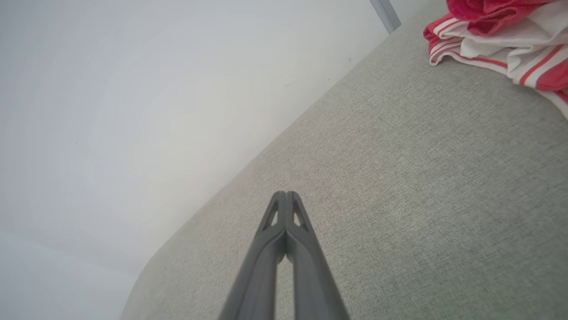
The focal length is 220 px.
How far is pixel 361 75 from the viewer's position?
32.4 cm

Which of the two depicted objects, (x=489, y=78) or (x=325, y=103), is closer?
(x=489, y=78)

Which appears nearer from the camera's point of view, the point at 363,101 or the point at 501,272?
the point at 501,272

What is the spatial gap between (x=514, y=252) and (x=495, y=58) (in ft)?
0.529

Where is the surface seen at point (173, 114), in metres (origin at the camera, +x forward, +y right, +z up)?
(0.509, -0.254, 0.104)

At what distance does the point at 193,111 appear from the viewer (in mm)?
517

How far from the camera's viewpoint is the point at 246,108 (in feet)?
1.791

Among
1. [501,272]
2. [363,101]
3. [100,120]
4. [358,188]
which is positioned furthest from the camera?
[100,120]

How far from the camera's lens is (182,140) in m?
0.549

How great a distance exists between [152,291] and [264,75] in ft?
1.751

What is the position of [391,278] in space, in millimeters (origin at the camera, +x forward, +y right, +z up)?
(143, 71, -79)

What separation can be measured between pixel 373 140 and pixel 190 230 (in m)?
0.416

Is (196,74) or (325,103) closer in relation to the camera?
(325,103)

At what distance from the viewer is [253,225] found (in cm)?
28.5

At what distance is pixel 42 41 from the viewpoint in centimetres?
35.3

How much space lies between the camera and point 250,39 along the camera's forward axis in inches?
18.59

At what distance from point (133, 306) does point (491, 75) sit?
2.570ft

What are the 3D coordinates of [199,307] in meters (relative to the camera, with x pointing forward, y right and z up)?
(0.274, -0.106, -0.188)

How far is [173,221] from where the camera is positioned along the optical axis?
681 mm

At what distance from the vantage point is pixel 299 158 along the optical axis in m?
0.298

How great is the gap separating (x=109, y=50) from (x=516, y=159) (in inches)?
22.40

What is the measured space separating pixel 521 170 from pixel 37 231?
1024 millimetres

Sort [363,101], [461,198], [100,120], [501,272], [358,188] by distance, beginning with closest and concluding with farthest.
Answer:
[501,272] → [461,198] → [358,188] → [363,101] → [100,120]
